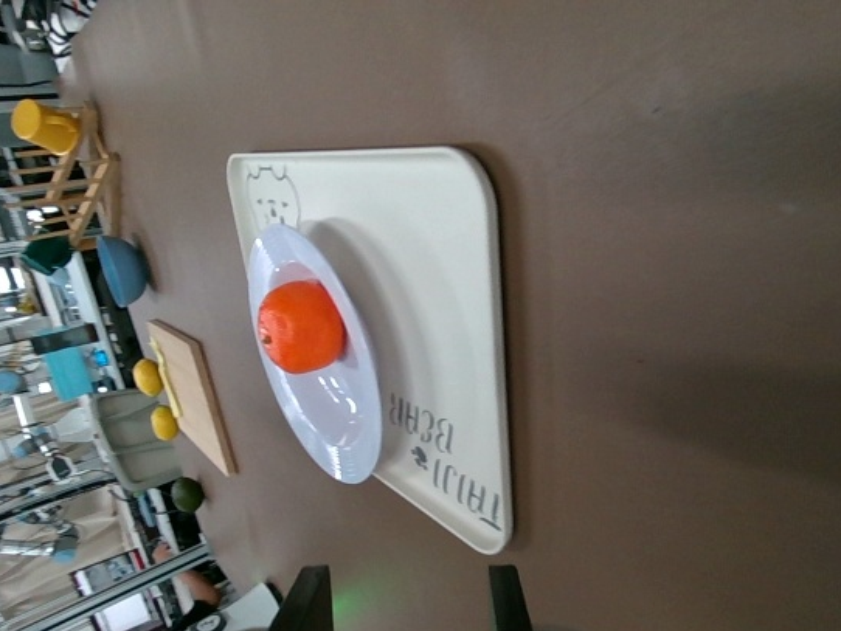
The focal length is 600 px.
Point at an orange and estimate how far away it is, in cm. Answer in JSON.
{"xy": [300, 326], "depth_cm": 46.1}
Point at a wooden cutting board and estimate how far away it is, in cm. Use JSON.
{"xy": [200, 422], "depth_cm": 106.2}
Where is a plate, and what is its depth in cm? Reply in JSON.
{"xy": [331, 403], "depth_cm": 54.3}
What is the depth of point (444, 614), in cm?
52.2
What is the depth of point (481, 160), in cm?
31.5
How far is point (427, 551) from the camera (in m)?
0.51
